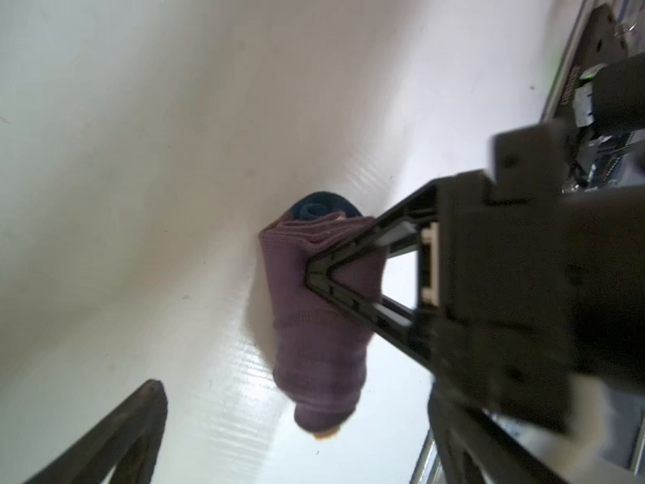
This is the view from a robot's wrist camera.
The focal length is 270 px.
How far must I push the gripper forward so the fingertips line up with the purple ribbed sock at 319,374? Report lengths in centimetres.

2.7 cm.

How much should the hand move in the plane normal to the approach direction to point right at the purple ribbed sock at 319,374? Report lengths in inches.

You'd move 0.4 in right and 0.9 in down.

